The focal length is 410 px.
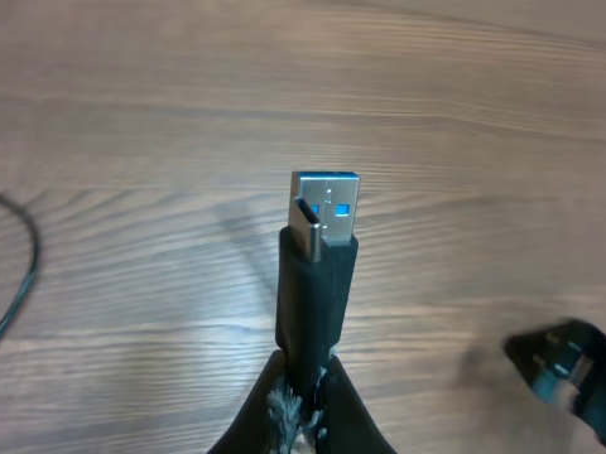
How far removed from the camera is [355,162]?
0.45 meters

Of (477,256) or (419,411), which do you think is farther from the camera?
(477,256)

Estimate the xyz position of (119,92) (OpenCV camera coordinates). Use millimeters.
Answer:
(-177, -130, 398)

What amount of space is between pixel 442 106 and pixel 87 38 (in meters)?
0.40

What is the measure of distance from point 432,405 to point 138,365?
273mm

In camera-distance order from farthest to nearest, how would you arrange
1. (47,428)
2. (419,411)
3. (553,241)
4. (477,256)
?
(553,241)
(477,256)
(419,411)
(47,428)

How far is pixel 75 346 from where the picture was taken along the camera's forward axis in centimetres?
32.7

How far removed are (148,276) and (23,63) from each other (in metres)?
0.23

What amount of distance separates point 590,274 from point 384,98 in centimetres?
33.3

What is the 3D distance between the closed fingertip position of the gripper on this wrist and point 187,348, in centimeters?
28.1

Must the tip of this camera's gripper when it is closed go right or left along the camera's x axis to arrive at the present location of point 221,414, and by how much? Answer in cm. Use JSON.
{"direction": "left", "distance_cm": 6.9}

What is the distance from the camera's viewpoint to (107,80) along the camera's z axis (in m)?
0.40

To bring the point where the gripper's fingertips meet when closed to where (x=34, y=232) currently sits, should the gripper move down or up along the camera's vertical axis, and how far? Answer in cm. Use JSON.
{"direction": "up", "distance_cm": 2.9}

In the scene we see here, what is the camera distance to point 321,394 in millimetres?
73

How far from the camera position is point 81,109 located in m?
0.38

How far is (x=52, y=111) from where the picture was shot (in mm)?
376

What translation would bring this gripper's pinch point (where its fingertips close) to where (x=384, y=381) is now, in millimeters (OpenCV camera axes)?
(76, 113, 292)

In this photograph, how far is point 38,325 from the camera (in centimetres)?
32.5

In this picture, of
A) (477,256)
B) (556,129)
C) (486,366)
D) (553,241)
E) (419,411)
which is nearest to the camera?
(419,411)

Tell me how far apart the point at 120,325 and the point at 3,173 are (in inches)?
6.46

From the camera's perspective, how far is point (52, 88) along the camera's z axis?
381 millimetres

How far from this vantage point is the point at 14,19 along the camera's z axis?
15.38 inches

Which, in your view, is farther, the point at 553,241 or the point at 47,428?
the point at 553,241

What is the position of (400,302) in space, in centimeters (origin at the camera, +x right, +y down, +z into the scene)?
(10.0, 7.6, 41.5)

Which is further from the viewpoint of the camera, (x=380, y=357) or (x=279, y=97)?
(x=279, y=97)

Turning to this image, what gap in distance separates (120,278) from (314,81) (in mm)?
291

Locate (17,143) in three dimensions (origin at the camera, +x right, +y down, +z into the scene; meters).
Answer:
(-0.249, -0.073, 0.360)
